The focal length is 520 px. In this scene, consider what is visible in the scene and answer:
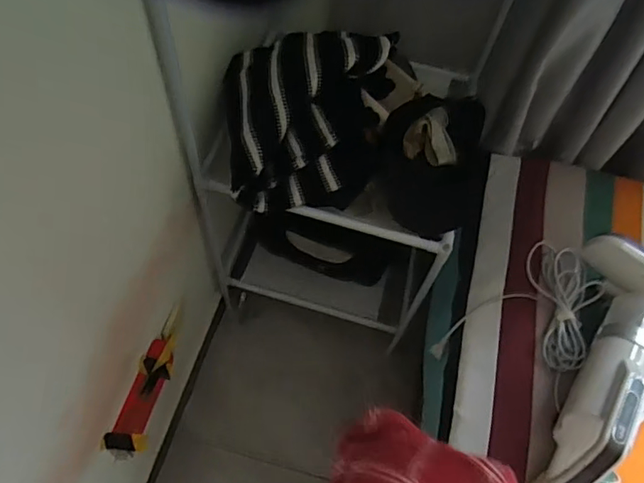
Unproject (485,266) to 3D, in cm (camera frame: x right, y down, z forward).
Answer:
(30.4, 4.6, 96.0)

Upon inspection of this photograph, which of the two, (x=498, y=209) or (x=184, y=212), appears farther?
(x=498, y=209)

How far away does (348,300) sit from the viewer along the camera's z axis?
51.25 inches

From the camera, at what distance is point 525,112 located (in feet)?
3.162

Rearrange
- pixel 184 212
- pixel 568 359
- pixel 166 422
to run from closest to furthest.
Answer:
pixel 568 359 < pixel 184 212 < pixel 166 422

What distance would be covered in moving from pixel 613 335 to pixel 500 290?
0.187m

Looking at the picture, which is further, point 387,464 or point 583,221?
point 583,221

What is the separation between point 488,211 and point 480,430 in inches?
16.89

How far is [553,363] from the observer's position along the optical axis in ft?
2.766

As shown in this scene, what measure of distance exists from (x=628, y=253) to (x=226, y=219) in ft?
2.582

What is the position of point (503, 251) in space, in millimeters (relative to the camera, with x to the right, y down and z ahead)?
(336, 19, 956)

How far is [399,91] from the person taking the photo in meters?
1.026

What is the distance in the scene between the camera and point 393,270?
4.248ft

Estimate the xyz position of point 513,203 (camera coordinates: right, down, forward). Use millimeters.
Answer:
(378, -75, 1017)

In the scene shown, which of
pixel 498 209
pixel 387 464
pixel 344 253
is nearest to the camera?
pixel 387 464

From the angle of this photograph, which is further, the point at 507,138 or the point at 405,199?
the point at 507,138

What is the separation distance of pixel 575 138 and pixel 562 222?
7.81 inches

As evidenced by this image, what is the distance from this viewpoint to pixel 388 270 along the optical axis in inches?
51.00

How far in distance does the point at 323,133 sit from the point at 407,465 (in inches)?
22.97

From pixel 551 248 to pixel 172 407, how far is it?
2.803 ft

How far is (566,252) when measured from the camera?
2.946ft

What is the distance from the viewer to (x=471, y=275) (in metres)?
0.969

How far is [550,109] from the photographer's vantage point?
1.006 m
